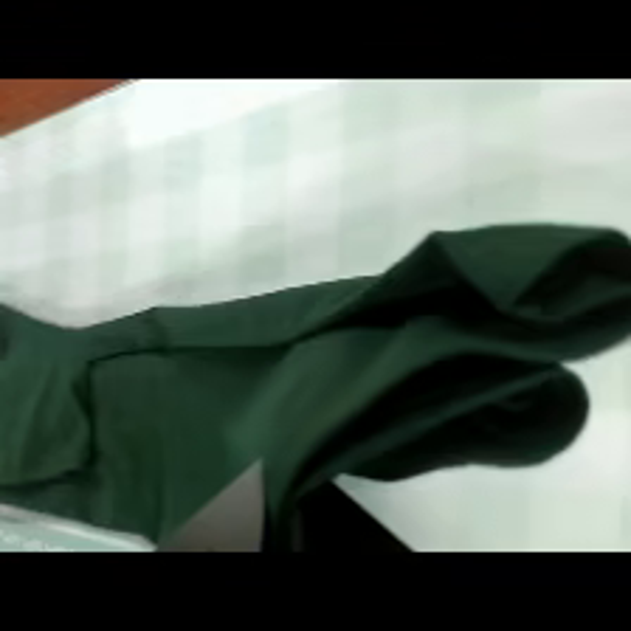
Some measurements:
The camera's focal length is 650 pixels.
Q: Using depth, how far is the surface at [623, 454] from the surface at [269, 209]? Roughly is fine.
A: The distance separating the surface at [623, 454] and the surface at [269, 209] is roughly 244 millimetres.
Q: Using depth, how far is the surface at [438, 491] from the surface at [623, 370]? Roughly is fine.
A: The distance separating the surface at [438, 491] and the surface at [623, 370] is roughly 109 millimetres.
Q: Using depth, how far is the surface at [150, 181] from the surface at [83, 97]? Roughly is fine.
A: The distance separating the surface at [150, 181] and the surface at [83, 97] is roughly 122 millimetres.
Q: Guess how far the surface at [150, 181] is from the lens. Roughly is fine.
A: Seen from the camera, the surface at [150, 181] lies at a depth of 484 millimetres.
